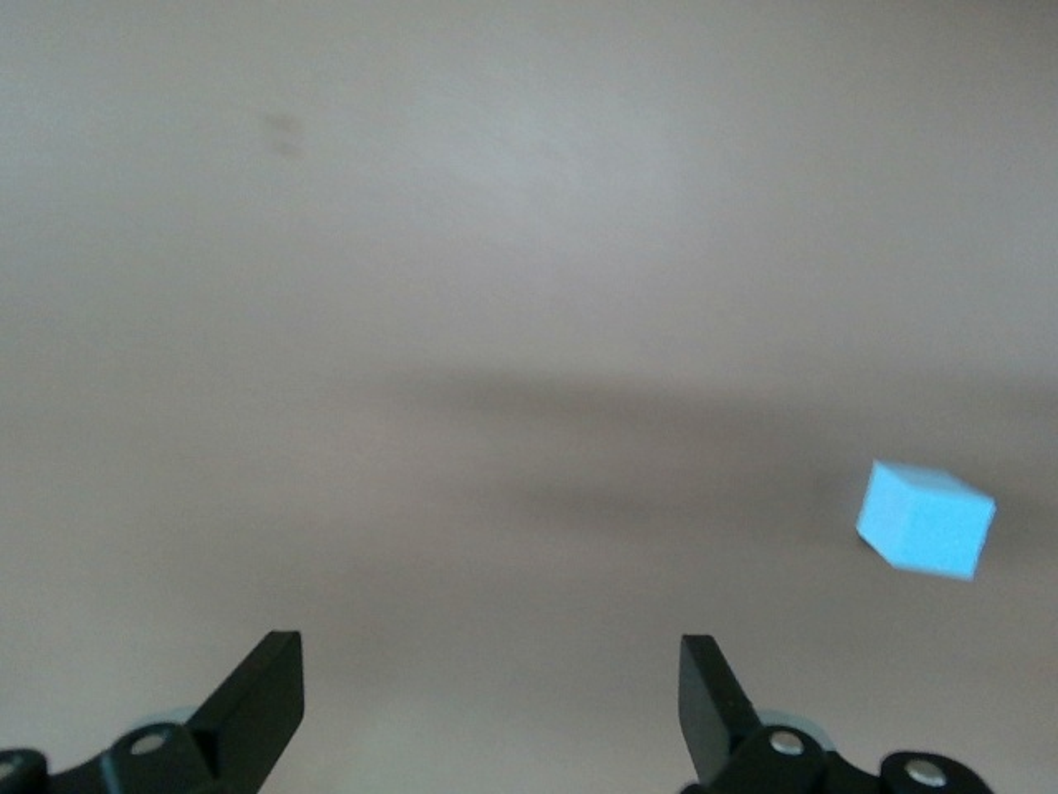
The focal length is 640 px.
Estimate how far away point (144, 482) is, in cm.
54.4
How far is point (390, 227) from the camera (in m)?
0.484
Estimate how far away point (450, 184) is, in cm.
47.4
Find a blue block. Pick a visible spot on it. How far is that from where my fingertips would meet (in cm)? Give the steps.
Where the fingertips would meet: at (493, 646), depth ~ 16.4 cm
Blue block: at (923, 520), depth ~ 46.7 cm
Ahead = object depth - fingertip depth = 46.7 - 16.4 = 30.3 cm
Right of the fingertips ~ 29.6 cm
Down from the fingertips ~ 2.3 cm
Straight-line distance = sqrt(ahead**2 + right**2 + down**2) = sqrt(30.3**2 + 29.6**2 + 2.3**2) = 42.4 cm
